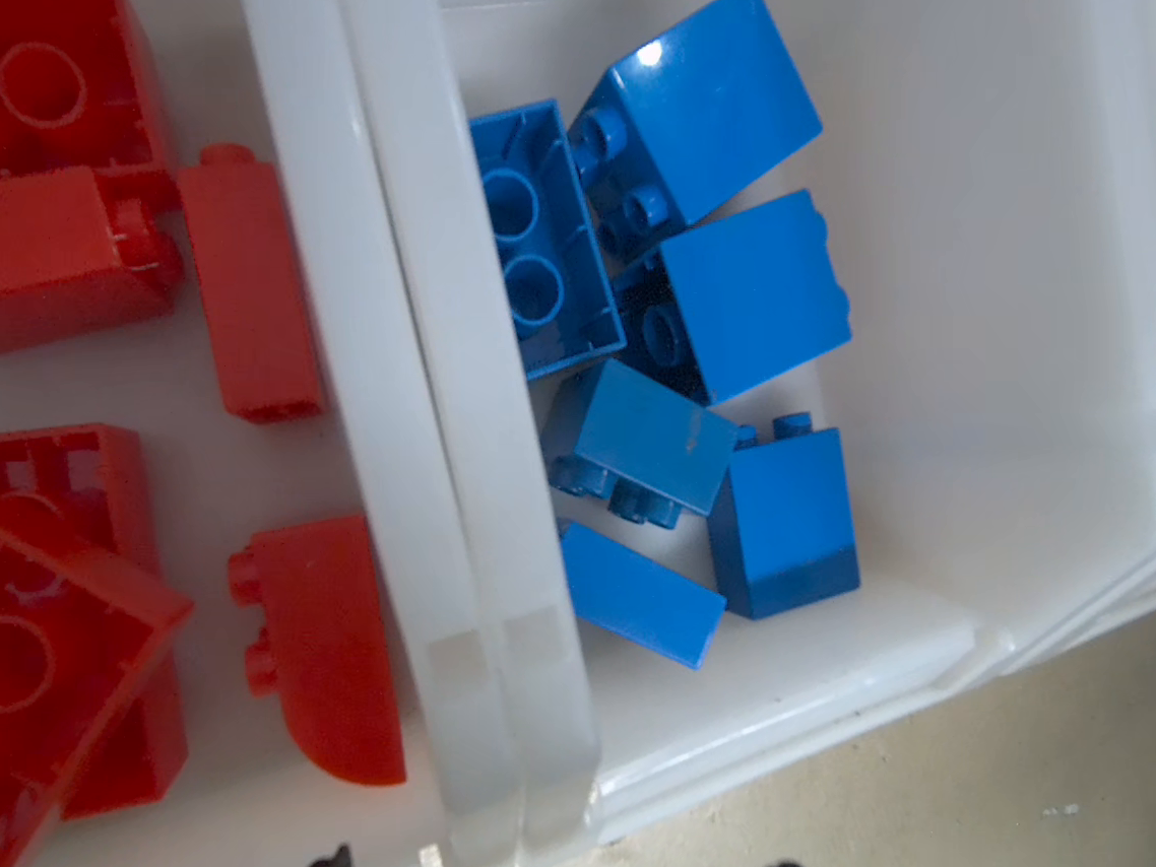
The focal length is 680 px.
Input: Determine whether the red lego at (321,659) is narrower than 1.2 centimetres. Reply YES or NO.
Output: NO
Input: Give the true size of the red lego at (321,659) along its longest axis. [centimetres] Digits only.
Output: 4.3
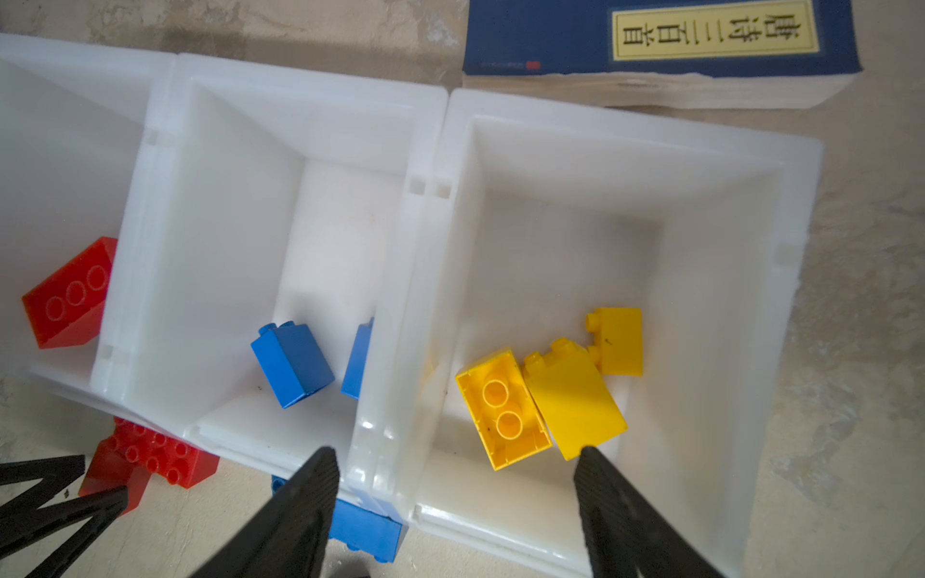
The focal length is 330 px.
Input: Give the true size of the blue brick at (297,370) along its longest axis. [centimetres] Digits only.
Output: 4.4
